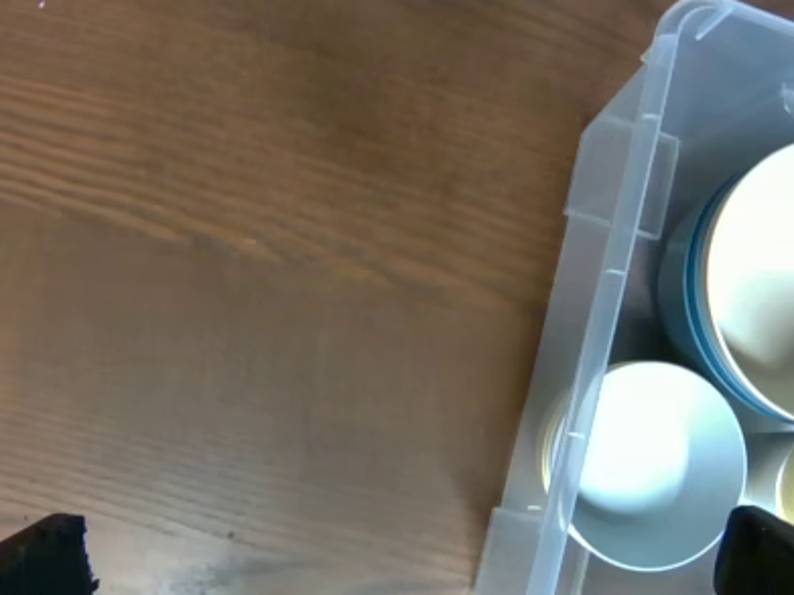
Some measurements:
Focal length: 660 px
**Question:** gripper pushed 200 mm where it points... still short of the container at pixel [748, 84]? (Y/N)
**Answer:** Y.

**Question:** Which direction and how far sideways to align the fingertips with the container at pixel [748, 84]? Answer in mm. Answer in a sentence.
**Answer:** Compared with the fingertips, the container at pixel [748, 84] sits off to the side by 214 mm right.

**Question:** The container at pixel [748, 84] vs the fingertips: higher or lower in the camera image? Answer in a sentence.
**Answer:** In the camera image, the container at pixel [748, 84] appears higher than the fingertips.

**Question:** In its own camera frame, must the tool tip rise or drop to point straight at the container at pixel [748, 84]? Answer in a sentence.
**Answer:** In my own camera frame, to point at the container at pixel [748, 84] I have to go up.

